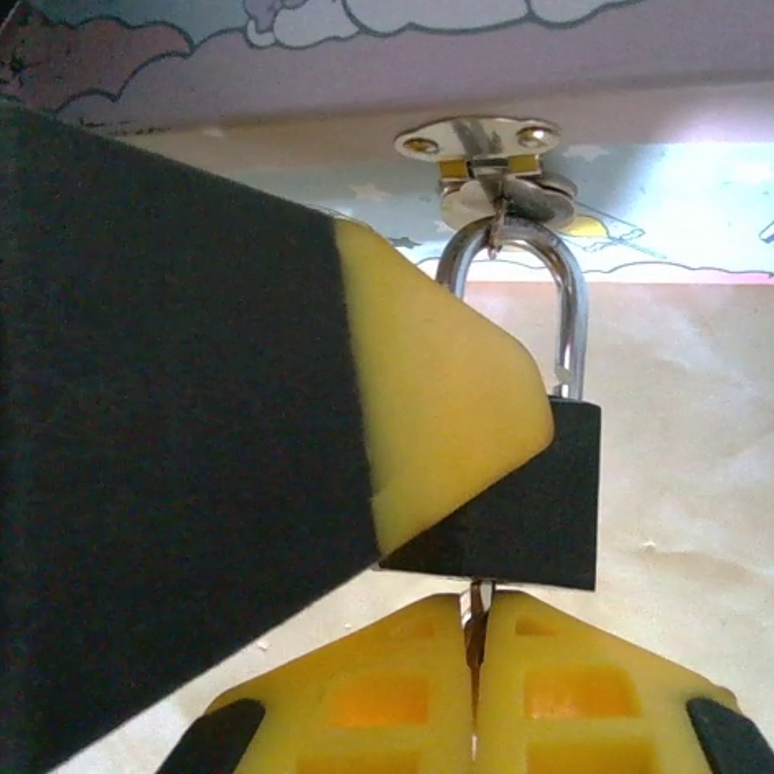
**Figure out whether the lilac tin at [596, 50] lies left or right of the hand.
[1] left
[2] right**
2

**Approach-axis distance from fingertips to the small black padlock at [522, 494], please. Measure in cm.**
0.5 centimetres.

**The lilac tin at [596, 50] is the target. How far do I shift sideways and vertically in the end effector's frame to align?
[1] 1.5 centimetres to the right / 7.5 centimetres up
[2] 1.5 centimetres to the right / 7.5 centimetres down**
1

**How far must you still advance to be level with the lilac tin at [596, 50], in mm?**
16 millimetres.

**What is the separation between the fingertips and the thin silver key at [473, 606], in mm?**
9 millimetres.

